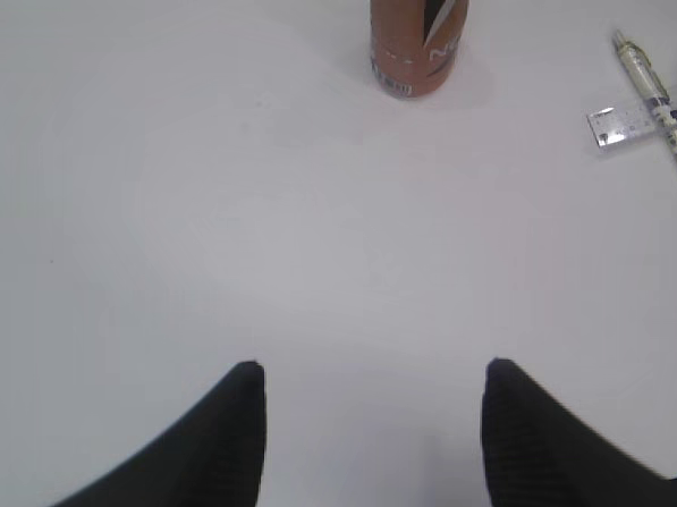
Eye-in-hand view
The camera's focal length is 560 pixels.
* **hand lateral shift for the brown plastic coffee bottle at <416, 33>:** right by 2.5 centimeters
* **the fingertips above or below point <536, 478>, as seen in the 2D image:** above
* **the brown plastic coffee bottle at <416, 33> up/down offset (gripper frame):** up by 7.5 centimeters
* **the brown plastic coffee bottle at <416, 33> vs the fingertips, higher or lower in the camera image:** higher
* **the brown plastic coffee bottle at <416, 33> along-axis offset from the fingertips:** 22.9 centimeters
